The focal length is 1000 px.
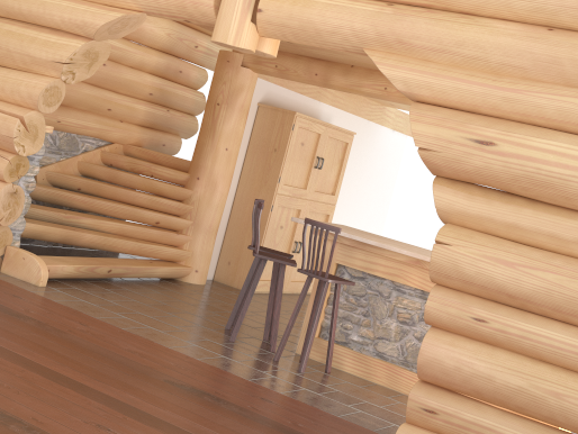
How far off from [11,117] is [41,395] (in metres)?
4.03

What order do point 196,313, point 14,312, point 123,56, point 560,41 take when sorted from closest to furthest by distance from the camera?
point 560,41, point 14,312, point 196,313, point 123,56

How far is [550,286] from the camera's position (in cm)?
692

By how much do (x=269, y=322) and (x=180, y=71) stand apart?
4761mm

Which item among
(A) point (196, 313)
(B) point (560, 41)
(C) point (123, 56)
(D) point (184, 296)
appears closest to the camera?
(B) point (560, 41)

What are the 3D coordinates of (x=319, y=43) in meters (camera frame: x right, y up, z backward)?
(0.25, 1.42, -8.08)

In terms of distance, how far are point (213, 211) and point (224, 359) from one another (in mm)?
4056

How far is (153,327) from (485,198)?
3.39 metres

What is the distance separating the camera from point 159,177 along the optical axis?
1253cm

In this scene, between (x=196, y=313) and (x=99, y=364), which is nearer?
(x=99, y=364)

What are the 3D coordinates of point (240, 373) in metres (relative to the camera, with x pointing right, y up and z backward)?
(-0.40, -1.27, -8.20)

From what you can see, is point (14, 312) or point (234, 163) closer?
point (14, 312)

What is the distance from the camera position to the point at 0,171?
31.1 ft

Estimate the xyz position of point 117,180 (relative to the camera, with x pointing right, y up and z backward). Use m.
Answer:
(-2.13, 0.45, -12.32)

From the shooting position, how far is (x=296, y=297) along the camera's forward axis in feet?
44.8

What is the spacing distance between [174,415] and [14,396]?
107 cm

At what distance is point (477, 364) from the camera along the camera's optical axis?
713 cm

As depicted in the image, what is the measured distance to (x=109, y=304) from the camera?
31.6 feet

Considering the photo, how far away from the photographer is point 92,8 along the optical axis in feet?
30.1

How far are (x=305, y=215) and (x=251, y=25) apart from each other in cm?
561

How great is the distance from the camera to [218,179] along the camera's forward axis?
12.4m

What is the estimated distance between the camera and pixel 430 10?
7621 millimetres
